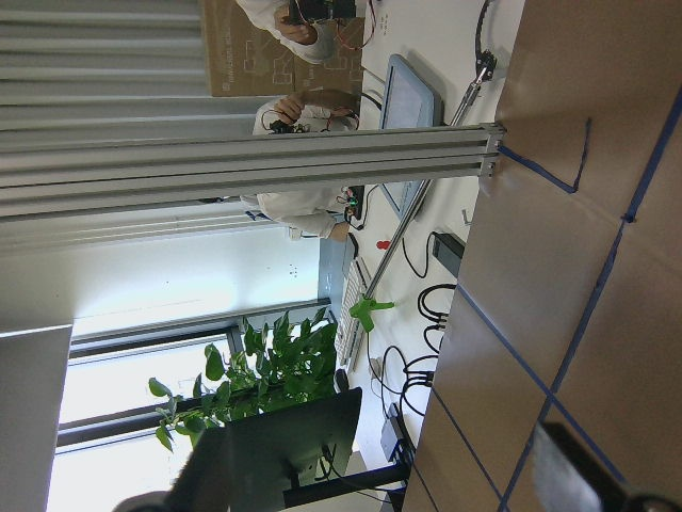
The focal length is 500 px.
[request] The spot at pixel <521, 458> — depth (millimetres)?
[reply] ~698mm
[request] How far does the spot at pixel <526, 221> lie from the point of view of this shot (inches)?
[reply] ~24.6in
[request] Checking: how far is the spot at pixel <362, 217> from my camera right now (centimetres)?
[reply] ~137.4cm
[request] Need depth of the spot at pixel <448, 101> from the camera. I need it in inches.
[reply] ~35.2in
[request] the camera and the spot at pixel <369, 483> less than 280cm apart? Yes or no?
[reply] yes
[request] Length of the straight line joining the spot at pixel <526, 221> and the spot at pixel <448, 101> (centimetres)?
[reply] ~36.1cm
